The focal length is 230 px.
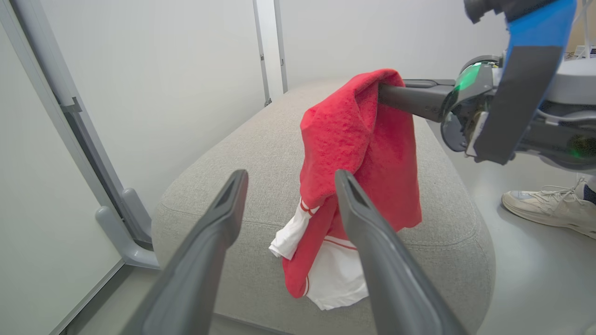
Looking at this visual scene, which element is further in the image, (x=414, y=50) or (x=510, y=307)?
(x=414, y=50)

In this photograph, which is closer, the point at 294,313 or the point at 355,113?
the point at 355,113

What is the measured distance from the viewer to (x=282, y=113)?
685 millimetres

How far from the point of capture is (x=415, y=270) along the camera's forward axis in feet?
0.179

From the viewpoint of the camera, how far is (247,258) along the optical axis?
1.085 feet

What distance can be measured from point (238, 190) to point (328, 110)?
10.8cm

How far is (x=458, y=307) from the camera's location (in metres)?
0.268

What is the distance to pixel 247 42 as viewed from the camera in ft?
4.033

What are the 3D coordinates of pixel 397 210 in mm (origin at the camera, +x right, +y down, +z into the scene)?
(96, 50, 222)

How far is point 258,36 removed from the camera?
1.345 metres

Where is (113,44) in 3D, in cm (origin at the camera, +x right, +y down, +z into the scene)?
(-47.5, -29.5, 56.2)

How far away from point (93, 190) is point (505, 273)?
1035 mm

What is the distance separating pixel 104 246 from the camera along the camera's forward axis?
0.562 metres

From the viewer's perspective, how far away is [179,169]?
2.648 ft

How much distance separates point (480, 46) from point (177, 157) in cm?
139.6

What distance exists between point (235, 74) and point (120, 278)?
949 mm

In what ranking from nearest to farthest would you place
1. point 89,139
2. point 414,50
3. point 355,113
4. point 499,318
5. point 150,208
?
point 355,113 < point 499,318 < point 89,139 < point 150,208 < point 414,50

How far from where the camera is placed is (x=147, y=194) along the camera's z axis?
2.259 ft

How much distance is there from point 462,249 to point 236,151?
1.366 ft

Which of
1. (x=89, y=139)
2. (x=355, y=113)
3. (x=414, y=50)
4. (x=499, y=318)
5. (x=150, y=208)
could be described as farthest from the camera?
(x=414, y=50)

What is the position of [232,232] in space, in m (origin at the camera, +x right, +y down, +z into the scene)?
(-0.024, 0.027, 0.084)

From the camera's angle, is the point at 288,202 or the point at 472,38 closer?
the point at 288,202

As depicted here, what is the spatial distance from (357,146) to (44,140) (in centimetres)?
62.3
